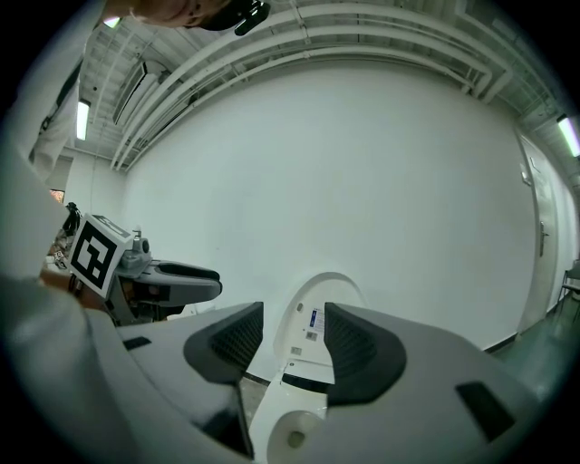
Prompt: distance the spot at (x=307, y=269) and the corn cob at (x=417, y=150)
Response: corn cob not visible

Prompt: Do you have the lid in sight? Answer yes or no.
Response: yes

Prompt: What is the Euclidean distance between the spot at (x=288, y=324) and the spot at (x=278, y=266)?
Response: approx. 29.0 cm

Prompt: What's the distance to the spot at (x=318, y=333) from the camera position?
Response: approx. 53.1 cm

